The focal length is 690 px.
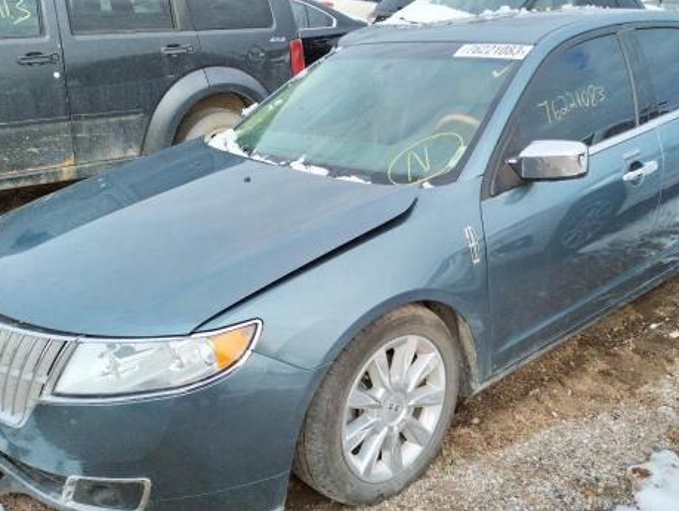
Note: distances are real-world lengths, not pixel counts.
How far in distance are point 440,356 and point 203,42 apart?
4057 millimetres

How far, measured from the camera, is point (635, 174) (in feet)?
10.3

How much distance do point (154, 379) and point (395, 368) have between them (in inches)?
33.5

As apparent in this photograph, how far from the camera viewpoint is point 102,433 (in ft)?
6.56

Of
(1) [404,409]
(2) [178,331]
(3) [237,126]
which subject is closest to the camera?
(2) [178,331]

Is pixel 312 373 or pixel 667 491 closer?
pixel 312 373

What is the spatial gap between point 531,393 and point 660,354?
0.84 meters

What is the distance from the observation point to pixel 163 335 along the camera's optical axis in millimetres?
2016

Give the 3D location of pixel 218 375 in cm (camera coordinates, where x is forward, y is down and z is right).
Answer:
(201, 35, -35)

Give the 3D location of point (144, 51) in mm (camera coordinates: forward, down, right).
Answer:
(5373, -1571, -1502)

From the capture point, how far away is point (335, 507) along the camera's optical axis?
98.6 inches

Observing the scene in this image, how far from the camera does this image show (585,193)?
2928 millimetres

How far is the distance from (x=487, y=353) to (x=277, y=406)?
99cm

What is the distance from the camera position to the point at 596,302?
3.17m

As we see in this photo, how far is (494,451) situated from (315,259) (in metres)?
1.21

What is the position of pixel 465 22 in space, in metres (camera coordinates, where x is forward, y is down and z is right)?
(3.44, -1.16, 0.63)

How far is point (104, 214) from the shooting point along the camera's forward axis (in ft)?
8.86

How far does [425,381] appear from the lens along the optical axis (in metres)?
2.58

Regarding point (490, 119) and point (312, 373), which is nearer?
point (312, 373)

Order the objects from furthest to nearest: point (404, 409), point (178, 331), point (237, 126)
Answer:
point (237, 126)
point (404, 409)
point (178, 331)

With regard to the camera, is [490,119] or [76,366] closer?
[76,366]

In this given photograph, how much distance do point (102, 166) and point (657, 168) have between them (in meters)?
3.94

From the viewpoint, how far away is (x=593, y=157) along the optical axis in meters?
3.01
